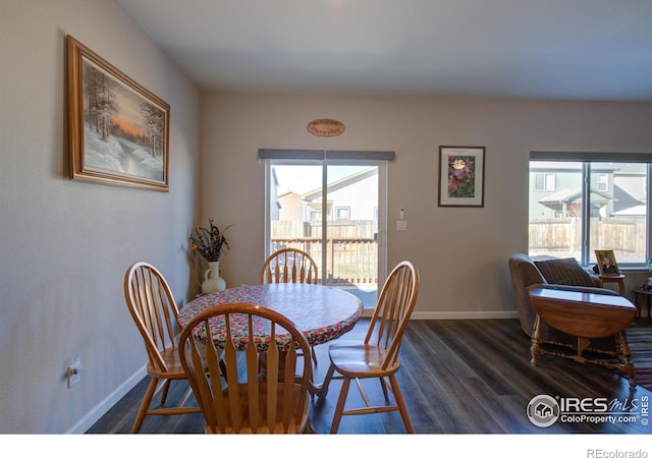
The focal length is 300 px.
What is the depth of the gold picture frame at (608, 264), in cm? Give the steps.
Endpoints: (607, 249), (607, 275)
Real size ≈ 26.5 cm
Size in the image = 275 − 249 = 26 px
Depth = focal length × real size / size in the image = 300 × 26.5 / 26 = 305.8 cm
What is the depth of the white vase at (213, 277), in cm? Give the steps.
Endpoints: (213, 261), (213, 292)
Real size ≈ 31.3 cm
Size in the image = 292 − 261 = 31 px
Depth = focal length × real size / size in the image = 300 × 31.3 / 31 = 302.9 cm
